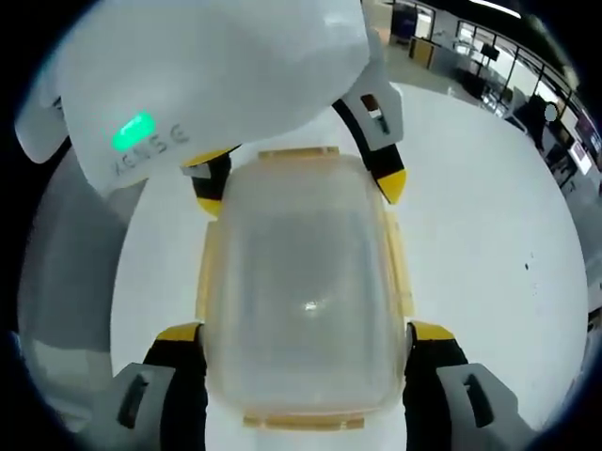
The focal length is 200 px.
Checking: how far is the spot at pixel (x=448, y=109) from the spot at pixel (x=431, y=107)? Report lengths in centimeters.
7.1
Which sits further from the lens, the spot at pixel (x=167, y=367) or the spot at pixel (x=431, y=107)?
spot at pixel (x=431, y=107)
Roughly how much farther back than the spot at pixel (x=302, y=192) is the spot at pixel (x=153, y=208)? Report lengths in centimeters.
10.7
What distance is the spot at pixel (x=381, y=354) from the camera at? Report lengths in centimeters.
8.2
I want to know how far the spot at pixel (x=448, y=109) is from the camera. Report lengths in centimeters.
32.6
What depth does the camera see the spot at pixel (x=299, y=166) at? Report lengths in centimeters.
12.2
